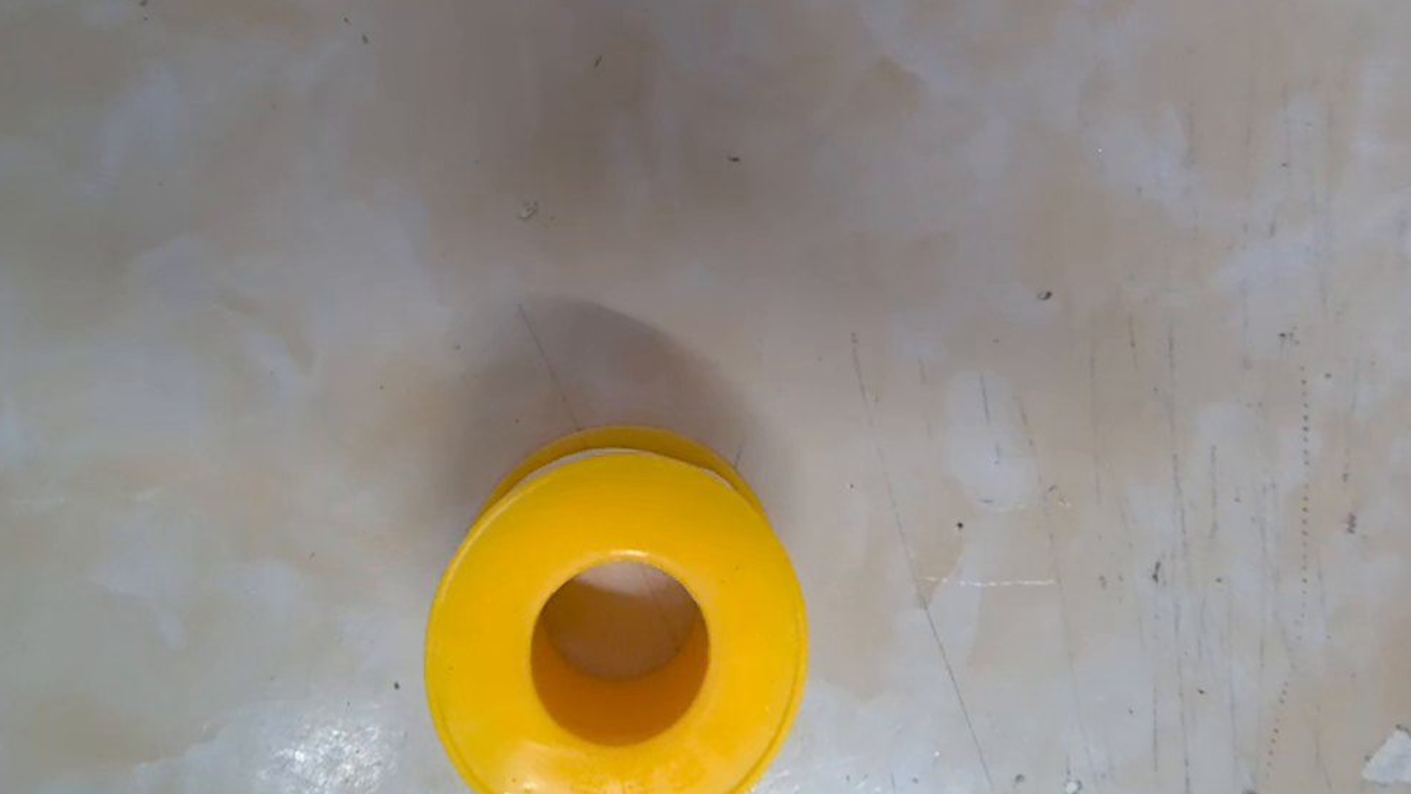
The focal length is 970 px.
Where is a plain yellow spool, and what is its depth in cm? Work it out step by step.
Position in the image: (605, 761)
Opposite edges: (457, 553), (787, 733)
Size in pixels = sqrt((787 - 457)^2 + (733 - 553)^2) = 376 px
Real size: about 5.5 cm
Depth = focal length * real size / size in pixels = 970 * 5.5 / 376 = 14.2 cm
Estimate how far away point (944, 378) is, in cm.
17.2
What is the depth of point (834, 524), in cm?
17.1
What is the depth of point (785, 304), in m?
0.168
